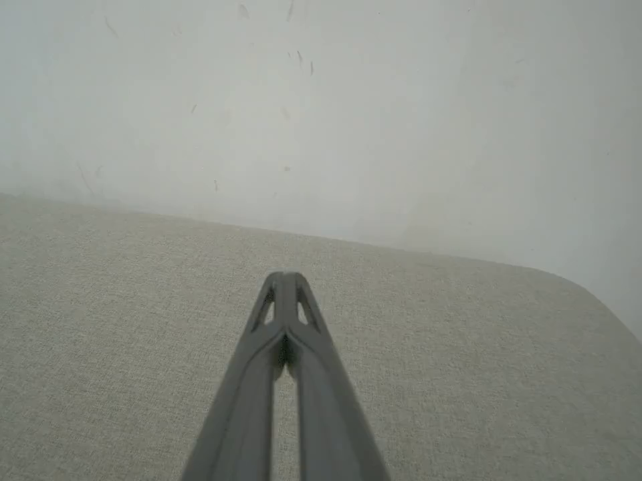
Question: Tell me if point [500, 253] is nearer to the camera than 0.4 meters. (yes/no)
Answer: no

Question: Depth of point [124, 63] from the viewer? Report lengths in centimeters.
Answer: 46.7 centimeters from the camera.

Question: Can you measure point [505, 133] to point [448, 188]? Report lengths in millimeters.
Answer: It comes to 107 millimeters.

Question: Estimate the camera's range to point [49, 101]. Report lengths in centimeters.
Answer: Looks like 50.6 centimeters.

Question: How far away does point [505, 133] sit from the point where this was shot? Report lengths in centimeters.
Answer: It's roughly 49.3 centimeters from the lens.

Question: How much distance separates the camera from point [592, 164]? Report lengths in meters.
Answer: Roughly 0.510 meters from the viewpoint.

